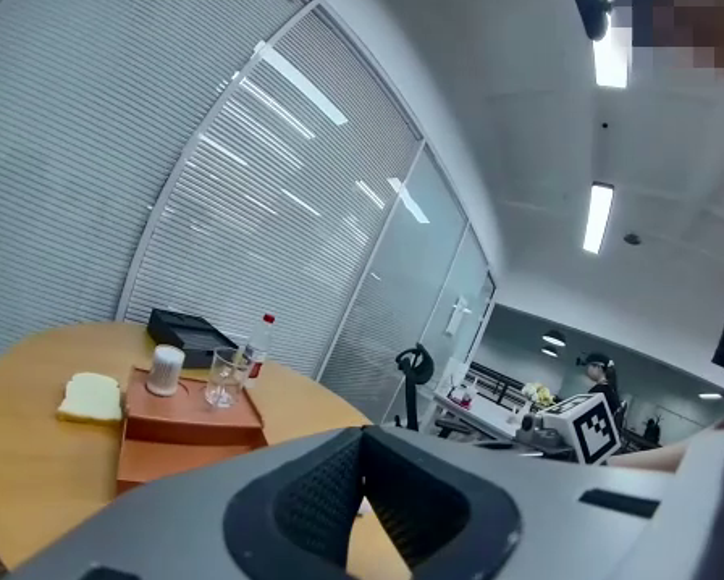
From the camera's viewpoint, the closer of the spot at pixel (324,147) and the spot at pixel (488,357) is the spot at pixel (324,147).
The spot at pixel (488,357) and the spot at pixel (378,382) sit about 3.5 meters from each other.
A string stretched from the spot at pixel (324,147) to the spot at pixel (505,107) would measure 2.1 meters.
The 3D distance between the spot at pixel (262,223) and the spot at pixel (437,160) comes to 1.5 meters.
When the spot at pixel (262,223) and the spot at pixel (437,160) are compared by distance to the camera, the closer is the spot at pixel (262,223).
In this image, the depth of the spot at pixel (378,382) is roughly 2.0 meters.
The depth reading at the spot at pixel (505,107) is 1.9 meters.
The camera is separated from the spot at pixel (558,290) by 3.4 meters.
